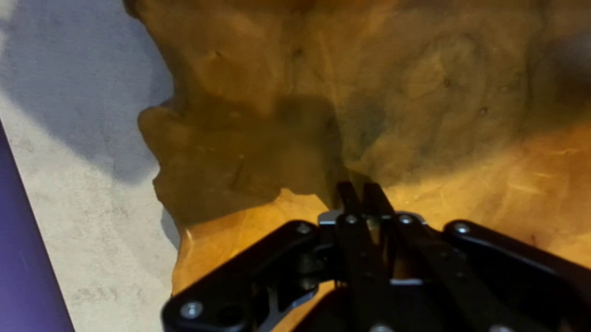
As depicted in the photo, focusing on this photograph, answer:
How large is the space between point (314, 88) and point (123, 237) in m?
0.137

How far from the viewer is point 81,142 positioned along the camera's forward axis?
170 mm

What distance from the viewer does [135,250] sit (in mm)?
196

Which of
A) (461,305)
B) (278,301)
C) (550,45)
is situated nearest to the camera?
(461,305)

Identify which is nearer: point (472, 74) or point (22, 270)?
point (472, 74)

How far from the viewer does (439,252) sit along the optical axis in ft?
0.324

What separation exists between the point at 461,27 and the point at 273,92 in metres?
0.082

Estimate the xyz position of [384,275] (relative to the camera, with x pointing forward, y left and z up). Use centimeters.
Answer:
(9.0, -2.3, -2.8)

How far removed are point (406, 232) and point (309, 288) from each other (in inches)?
1.57

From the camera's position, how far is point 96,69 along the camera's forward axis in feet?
0.511

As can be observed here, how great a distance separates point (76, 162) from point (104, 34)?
67 mm

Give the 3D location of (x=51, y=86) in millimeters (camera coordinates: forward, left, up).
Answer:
(159, 115, 38)

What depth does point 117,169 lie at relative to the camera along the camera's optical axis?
17.6 cm

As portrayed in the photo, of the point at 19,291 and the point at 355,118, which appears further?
the point at 19,291

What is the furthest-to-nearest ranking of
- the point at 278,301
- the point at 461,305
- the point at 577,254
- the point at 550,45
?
the point at 577,254 > the point at 550,45 > the point at 278,301 > the point at 461,305

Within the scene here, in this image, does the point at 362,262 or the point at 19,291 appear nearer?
the point at 362,262

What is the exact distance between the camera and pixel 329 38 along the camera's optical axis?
5.39 inches

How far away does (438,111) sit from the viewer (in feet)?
0.511

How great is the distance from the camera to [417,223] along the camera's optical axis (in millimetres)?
125

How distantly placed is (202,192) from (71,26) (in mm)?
94

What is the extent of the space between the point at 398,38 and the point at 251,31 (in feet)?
0.199

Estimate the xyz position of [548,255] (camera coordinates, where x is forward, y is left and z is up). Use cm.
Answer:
(10.5, -7.8, -2.7)

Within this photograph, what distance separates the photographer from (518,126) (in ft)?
0.503
